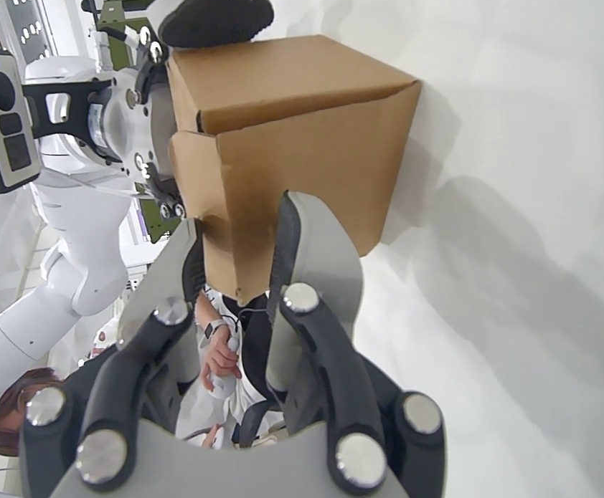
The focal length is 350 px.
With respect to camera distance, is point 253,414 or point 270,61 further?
point 253,414

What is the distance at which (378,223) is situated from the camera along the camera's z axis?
0.174 meters

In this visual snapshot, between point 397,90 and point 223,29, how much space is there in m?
0.092

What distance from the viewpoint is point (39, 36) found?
4737 mm

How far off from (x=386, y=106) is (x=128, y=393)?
12.3cm

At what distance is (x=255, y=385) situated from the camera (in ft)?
2.675

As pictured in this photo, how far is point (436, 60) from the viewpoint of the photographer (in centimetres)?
12.0

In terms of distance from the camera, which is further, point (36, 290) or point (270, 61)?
point (36, 290)

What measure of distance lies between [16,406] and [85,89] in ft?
2.669

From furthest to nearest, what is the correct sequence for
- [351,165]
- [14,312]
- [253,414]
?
[253,414], [14,312], [351,165]

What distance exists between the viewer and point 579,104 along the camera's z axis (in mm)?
85

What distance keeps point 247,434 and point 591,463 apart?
28.83 inches

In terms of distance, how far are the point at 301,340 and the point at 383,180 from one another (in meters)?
0.097

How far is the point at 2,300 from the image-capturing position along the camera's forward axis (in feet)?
14.708

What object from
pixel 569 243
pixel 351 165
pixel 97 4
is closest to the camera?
pixel 569 243

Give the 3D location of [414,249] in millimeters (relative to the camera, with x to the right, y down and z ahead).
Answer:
(50, -1, 162)

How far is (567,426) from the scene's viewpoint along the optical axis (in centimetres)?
11.3

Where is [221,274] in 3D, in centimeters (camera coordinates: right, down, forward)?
(-3.6, 1.0, 14.6)

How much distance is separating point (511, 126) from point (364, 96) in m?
0.048

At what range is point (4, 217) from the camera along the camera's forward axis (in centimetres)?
475.5

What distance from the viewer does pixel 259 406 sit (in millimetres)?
747

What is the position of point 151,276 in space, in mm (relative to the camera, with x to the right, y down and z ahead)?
(-44, 8, 95)
